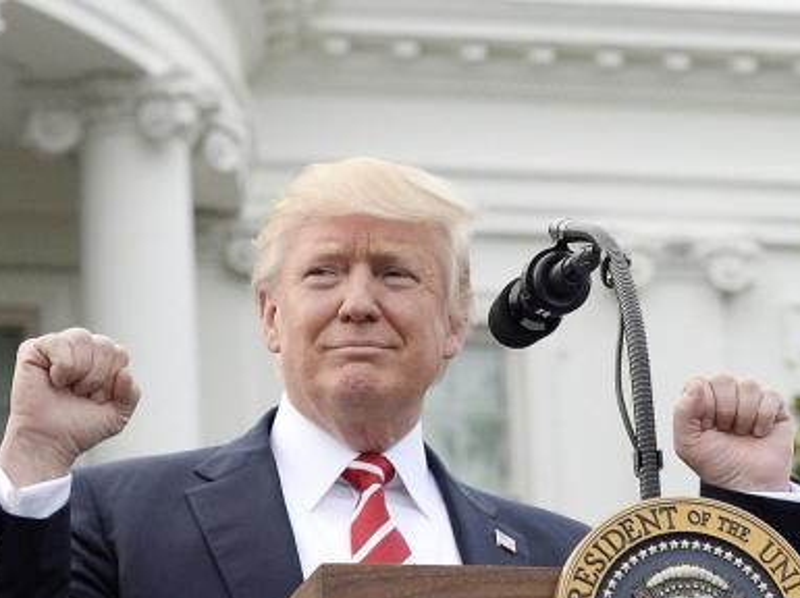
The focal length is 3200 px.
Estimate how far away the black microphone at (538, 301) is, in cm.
332.0
